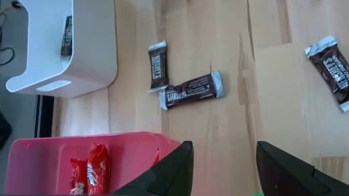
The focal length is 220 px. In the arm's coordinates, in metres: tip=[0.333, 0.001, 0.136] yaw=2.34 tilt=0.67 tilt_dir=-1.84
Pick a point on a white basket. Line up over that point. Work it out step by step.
White basket: at (90, 44)
Spot straight below the gripper: (264, 155)
Gap right in the image ≈ -0.211 m
Gap up in the image ≈ 0.147 m
Image right, in the arm's axes = (cos(yaw), sin(yaw)) = (cos(2.34), sin(2.34)) = (-0.696, 0.718)
Image up, in the arm's axes = (-sin(yaw), cos(yaw)) = (-0.718, -0.696)
Move = gap right × image right + gap up × image up = -0.211 × (-0.696, 0.718) + 0.147 × (-0.718, -0.696) = (0.041, -0.254) m
Target = tip + move = (0.333, 0.001) + (0.041, -0.254) = (0.374, -0.253) m
Length of the move = √(0.041² + (-0.254)²) = 0.257 m
Already lined up (within 0.02 m)? 0.257 ≥ 0.02, so no
